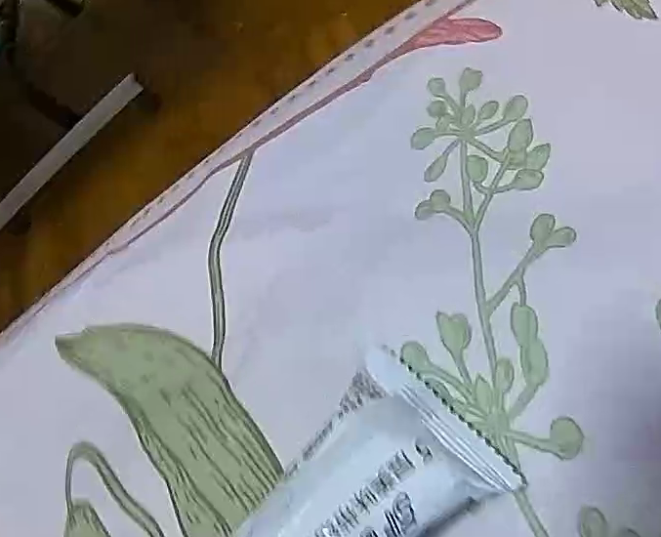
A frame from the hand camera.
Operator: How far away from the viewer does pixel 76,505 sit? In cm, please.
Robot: Close to 22 centimetres.
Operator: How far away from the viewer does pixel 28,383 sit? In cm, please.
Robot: Roughly 27 centimetres from the viewpoint.
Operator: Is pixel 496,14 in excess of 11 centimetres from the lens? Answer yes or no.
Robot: Yes.
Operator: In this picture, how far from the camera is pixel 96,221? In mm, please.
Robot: Somewhere near 1080 millimetres.
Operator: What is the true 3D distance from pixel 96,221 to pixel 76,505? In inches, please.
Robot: Looks like 36 inches.
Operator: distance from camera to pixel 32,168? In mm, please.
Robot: I'd estimate 1192 millimetres.
